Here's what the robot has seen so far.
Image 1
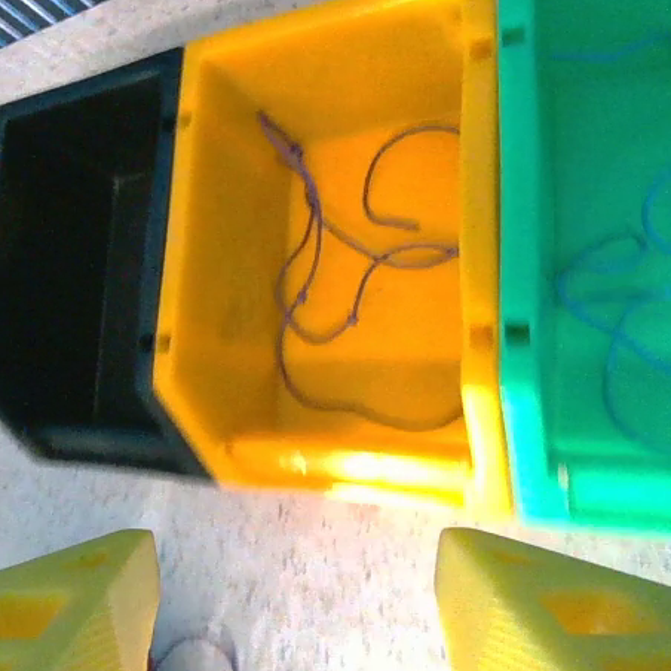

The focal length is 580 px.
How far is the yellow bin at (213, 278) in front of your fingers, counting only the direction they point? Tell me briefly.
Approx. 15.3 cm.
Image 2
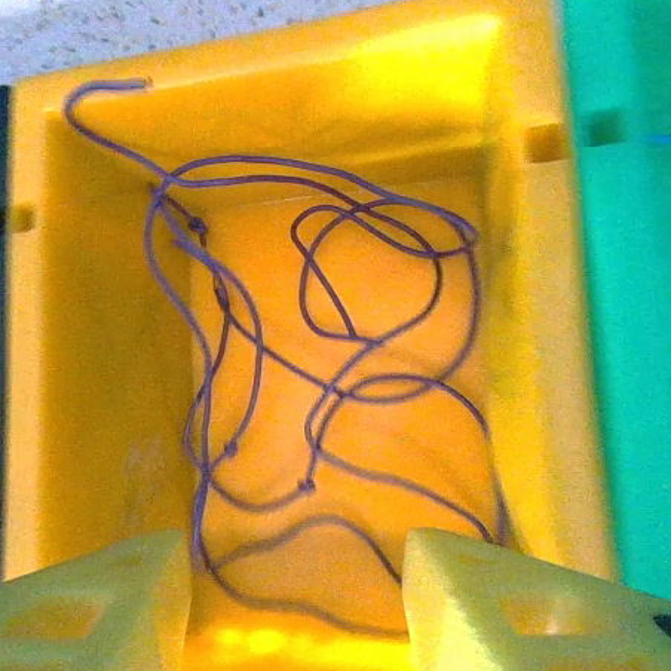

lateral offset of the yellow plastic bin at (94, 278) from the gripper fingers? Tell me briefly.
Should be 5.1 cm left.
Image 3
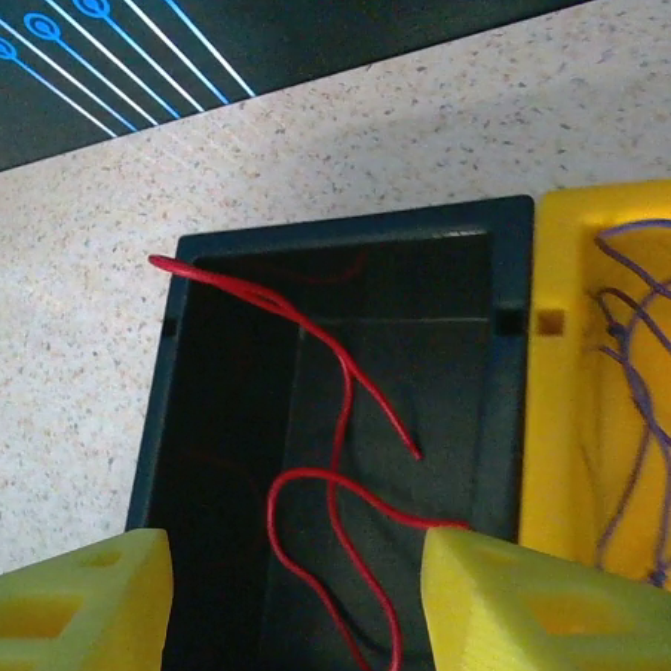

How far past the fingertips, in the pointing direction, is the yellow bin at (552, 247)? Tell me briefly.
Approximately 7.0 cm.
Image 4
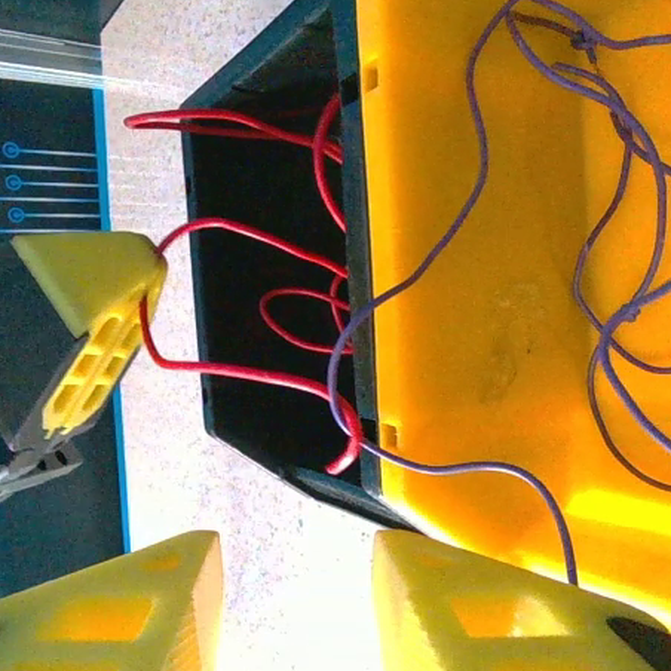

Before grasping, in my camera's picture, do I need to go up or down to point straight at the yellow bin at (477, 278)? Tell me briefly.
Looks like up.
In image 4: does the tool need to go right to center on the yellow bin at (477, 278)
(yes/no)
yes
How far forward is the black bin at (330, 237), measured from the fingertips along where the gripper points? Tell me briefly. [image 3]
Looks like 10.5 cm.
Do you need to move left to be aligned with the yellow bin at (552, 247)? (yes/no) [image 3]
no
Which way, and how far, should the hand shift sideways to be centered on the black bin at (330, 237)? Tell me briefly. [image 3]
Estimate: 1.1 cm right.
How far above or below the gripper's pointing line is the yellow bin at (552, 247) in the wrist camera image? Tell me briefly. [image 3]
You need 3.1 cm up.
